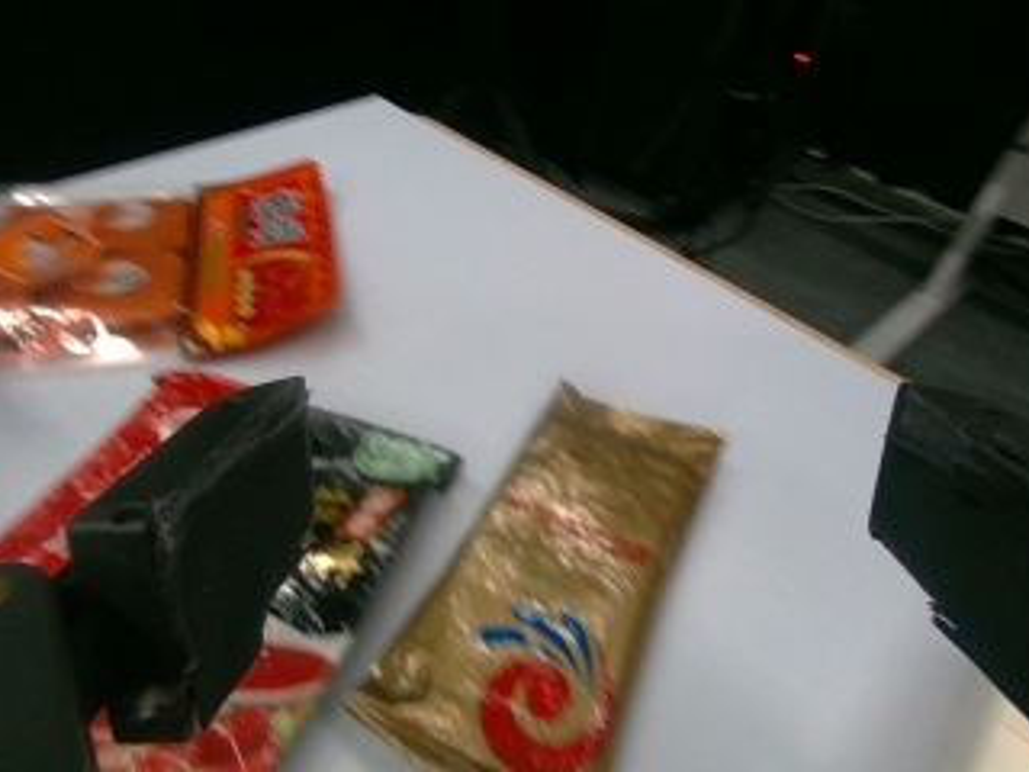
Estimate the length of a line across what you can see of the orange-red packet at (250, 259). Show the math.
Real span ≈ 8.0 cm
Edges: (198, 268), (331, 247)
Span in the image = √((331 - 198)² + (268 - 247)²) = 135 px
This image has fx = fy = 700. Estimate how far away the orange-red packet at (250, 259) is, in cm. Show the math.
Distance = focal length · real span / span in the image = 700 · 8.0 / 135 = 41.5 cm
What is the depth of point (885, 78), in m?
1.911
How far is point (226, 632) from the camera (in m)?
0.071
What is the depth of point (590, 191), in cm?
180.0
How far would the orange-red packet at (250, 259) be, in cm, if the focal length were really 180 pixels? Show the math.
Distance = focal length · real span / span in the image = 180 · 8.0 / 135 = 10.7 cm
